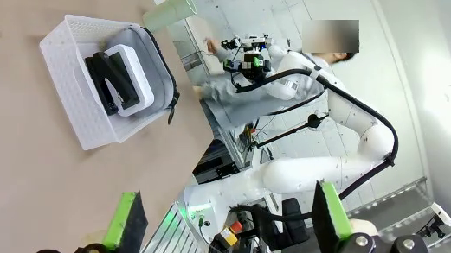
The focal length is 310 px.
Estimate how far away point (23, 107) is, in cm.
38.8
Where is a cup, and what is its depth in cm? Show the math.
Pixel: (171, 9)
Edges: (162, 2), (173, 23)
Apparent span = √((173 − 162)² + (23 − 2)²) = 24 px
Physical span ≈ 7.4 cm
Distance = focal length × physical span / apparent span = 310 × 7.4 / 24 = 95.6 cm
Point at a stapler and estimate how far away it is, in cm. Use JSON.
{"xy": [113, 84], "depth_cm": 56.7}
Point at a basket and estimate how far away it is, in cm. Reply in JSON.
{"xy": [77, 115], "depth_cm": 46.6}
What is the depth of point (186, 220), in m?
0.969
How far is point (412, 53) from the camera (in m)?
2.739
